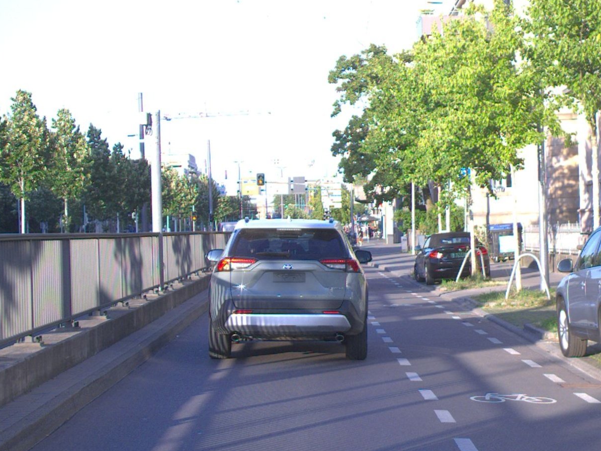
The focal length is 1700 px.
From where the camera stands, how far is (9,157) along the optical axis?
160 ft

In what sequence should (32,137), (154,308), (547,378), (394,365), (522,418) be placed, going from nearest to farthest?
(522,418) → (547,378) → (394,365) → (154,308) → (32,137)

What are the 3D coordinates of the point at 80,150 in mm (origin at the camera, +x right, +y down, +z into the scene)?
(-8814, -2980, 68573)

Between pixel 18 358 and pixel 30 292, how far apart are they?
2.34 feet

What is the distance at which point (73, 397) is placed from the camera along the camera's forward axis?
1394cm

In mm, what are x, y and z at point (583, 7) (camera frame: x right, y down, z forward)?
(3864, -2953, 23179)

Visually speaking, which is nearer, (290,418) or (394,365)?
(290,418)

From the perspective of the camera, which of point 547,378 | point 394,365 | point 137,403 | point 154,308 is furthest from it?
point 154,308

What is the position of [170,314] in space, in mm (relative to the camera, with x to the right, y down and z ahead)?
(-1951, 1322, 25646)

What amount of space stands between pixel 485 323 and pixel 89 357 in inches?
482

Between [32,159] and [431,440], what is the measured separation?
158ft

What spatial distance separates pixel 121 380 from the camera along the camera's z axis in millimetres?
16233

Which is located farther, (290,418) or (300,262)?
(300,262)

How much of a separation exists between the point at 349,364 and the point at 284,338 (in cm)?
104

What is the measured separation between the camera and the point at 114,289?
20332mm

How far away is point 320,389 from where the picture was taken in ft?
53.8

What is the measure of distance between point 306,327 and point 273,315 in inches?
15.3

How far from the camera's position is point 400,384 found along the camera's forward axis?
55.9 feet

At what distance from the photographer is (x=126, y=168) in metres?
78.8

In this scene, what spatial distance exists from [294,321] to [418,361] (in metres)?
2.05

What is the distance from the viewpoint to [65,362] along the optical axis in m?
15.3

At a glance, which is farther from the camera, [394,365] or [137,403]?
[394,365]

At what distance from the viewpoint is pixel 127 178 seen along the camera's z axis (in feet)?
258
